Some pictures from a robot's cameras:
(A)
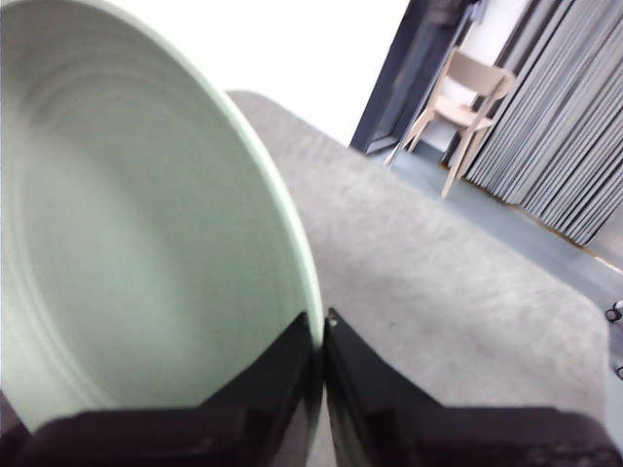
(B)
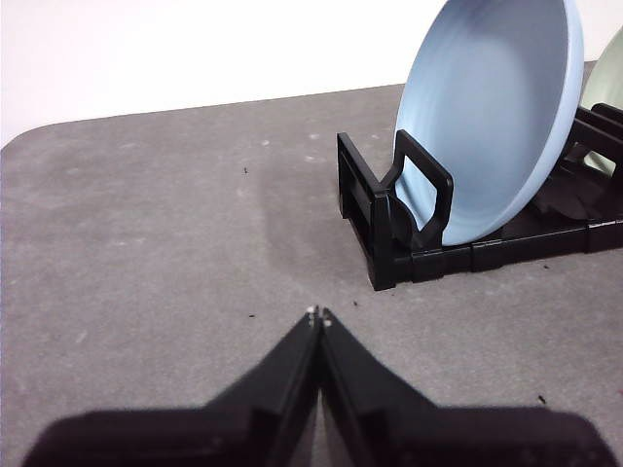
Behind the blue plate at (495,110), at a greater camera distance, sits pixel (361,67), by 429 millimeters.
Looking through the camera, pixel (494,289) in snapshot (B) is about 311 millimeters away.
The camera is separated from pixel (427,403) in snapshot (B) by 82 millimeters.
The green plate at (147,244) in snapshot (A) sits 163 millimeters from the camera.
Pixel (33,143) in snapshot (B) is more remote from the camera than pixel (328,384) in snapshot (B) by 528 millimeters.
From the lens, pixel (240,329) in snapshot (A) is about 156 millimeters away.
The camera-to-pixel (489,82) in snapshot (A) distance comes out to 2527 millimeters.
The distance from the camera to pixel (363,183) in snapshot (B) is 315 millimeters.
